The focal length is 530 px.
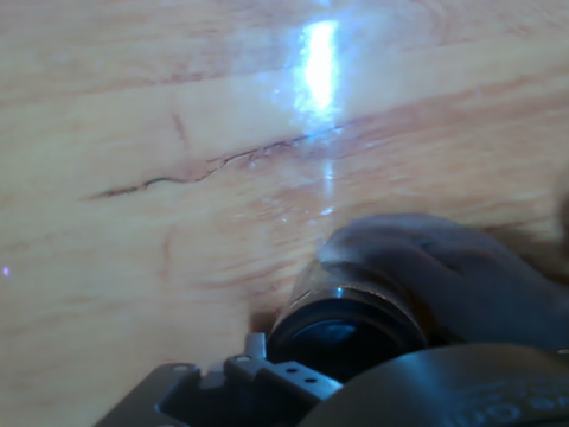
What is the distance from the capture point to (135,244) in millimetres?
315

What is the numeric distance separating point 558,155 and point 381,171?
3.59 inches

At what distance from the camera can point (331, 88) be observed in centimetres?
29.6

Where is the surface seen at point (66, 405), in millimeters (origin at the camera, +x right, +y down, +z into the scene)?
(-137, 120, 331)

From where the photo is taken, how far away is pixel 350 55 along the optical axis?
0.962ft

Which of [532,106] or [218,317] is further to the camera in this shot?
[218,317]

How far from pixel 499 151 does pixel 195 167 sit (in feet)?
0.547

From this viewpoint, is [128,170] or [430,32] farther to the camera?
[128,170]

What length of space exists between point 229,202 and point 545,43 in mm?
186

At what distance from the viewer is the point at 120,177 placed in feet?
1.022

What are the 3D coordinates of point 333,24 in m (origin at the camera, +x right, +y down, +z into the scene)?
(0.026, -0.102, 0.292)

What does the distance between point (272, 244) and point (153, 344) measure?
96 mm

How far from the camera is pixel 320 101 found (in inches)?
11.71

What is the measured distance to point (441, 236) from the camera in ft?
0.956

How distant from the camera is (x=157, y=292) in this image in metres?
0.318

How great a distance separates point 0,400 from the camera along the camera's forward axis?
0.334 metres

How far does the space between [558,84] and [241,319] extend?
0.213 m

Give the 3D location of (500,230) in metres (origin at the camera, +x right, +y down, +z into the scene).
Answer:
(0.117, 0.009, 0.298)

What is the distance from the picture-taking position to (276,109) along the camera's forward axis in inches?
11.80

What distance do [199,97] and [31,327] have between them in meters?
0.177

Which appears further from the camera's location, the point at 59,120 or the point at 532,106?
the point at 59,120
